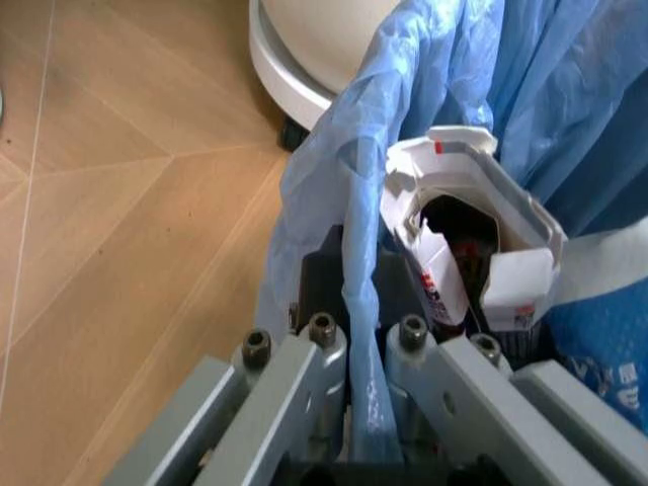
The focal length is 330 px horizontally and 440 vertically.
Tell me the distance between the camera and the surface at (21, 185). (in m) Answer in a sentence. The distance between the lens and the surface at (21, 185) is 0.475m.
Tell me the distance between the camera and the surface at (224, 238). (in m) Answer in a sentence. The distance between the lens and the surface at (224, 238) is 0.489m.
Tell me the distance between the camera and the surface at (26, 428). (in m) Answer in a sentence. The distance between the lens and the surface at (26, 428) is 0.365m.
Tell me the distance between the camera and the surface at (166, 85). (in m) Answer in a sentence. The distance between the lens and the surface at (166, 85) is 0.588m.
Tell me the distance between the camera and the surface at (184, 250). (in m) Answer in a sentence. The distance between the lens and the surface at (184, 250) is 0.472m.
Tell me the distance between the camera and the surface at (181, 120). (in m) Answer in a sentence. The distance between the lens and the surface at (181, 120) is 0.562m.
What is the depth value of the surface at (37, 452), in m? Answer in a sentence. The picture puts the surface at (37, 452) at a depth of 0.359m.
